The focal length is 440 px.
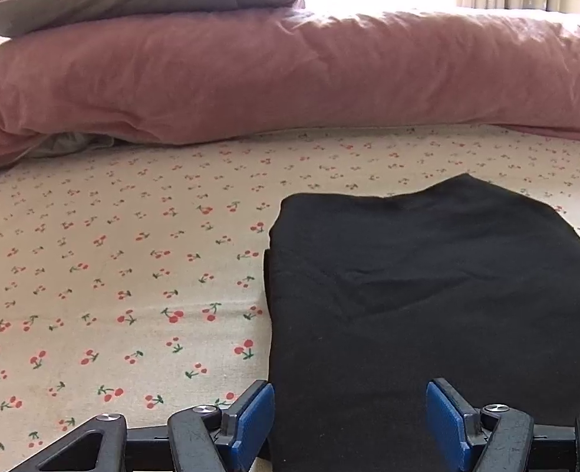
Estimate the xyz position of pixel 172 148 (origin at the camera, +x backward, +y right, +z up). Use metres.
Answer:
(-0.586, -0.162, 0.121)

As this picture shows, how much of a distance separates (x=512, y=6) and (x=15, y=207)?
2.519 metres

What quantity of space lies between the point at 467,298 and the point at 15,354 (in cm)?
32.2

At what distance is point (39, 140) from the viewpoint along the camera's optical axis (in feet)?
1.961

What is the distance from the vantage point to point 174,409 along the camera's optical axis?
232mm

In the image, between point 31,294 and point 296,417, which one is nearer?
point 296,417

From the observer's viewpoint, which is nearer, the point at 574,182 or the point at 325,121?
the point at 574,182

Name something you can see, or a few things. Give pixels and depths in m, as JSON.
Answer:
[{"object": "pants", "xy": [440, 317], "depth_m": 0.241}]

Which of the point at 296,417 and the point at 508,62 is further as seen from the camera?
the point at 508,62

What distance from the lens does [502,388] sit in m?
0.191

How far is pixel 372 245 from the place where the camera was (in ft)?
1.002

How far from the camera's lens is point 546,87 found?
0.567 meters

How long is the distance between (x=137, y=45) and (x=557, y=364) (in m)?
0.593

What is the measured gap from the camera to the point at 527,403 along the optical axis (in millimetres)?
181

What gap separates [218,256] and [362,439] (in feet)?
0.756

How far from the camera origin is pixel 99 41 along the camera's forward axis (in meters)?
0.548

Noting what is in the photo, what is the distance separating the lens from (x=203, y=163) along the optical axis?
534 millimetres

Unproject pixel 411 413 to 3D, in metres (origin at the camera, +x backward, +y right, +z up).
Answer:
(-0.177, 0.052, -0.078)
